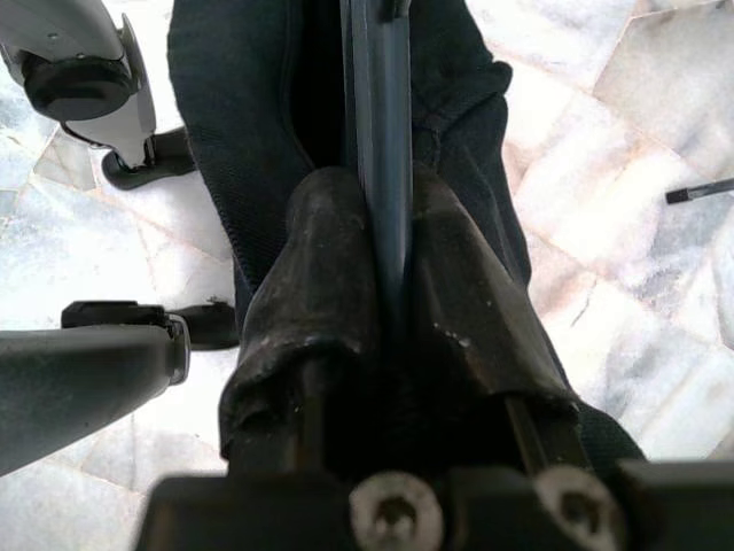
> Relative to the camera, is pixel (x=715, y=160) nearer than pixel (x=249, y=525)?
No
> Relative to the camera, is pixel (x=44, y=437) nearer than pixel (x=78, y=235)?
Yes
> Relative to the camera, is pixel (x=31, y=269) nearer than pixel (x=638, y=62)?
Yes
> What distance separates pixel (x=143, y=183) from pixel (x=638, y=62) (cm)? A rough figure will do. Leave out the unit.
88
